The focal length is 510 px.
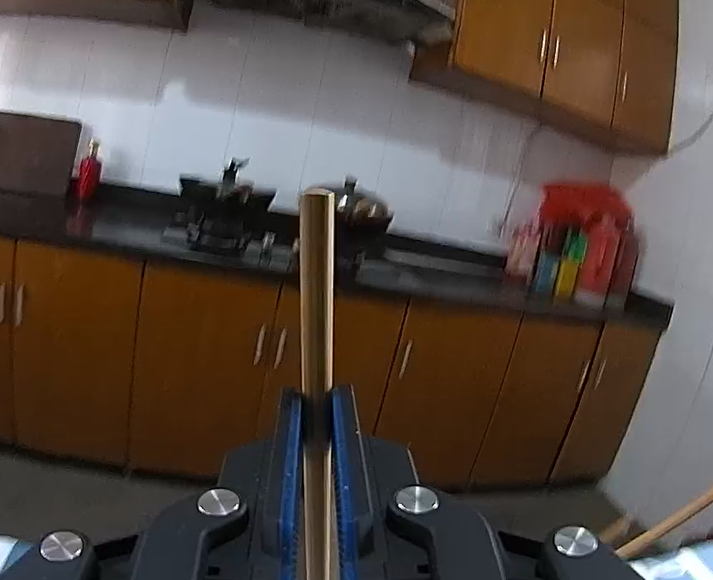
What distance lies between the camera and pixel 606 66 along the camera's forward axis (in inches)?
67.85

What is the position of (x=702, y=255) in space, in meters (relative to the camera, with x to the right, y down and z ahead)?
(1.389, -0.124, 1.696)

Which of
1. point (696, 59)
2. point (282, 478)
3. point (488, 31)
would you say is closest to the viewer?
point (282, 478)

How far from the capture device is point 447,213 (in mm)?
2088

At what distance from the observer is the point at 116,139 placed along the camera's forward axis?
167.7cm

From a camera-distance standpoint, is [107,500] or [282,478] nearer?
[282,478]

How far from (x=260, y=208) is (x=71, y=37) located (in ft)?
3.39

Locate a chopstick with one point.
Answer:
(316, 315)

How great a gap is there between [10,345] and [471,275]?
1.61 metres

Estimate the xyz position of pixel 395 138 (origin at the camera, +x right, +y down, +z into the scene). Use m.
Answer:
(0.161, -0.597, 1.958)

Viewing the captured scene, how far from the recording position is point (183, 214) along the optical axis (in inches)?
68.73

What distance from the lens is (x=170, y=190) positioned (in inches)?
70.01

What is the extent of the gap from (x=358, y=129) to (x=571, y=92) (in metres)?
0.85

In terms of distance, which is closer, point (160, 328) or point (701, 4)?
point (160, 328)

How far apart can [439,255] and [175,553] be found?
6.843ft

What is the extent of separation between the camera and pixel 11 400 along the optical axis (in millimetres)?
1262

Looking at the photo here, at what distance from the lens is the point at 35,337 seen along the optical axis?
123.8 centimetres

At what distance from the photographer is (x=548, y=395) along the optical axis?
1.75m
